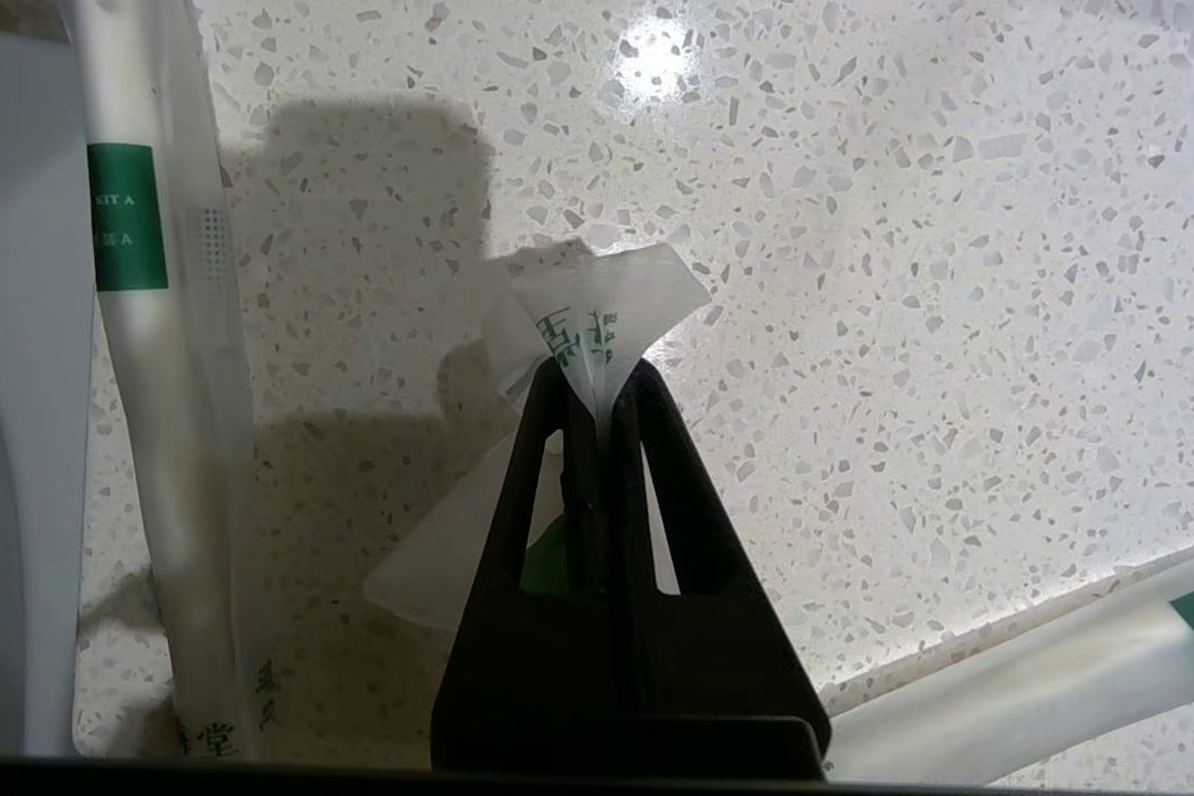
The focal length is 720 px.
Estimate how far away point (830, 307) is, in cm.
17.7
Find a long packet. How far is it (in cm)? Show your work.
Pixel: (159, 442)
Opposite edges: (117, 384), (246, 368)
Size in pixels = √((246 − 117)² + (384 − 368)²) = 130 px
Physical size ≈ 2.8 cm
Distance from the camera = focal length × physical size ÷ size in pixels = 720 × 2.8 ÷ 130 = 15.5 cm
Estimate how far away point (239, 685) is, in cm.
16.9
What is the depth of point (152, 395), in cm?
15.0
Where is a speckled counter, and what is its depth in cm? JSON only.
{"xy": [932, 331], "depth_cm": 18.0}
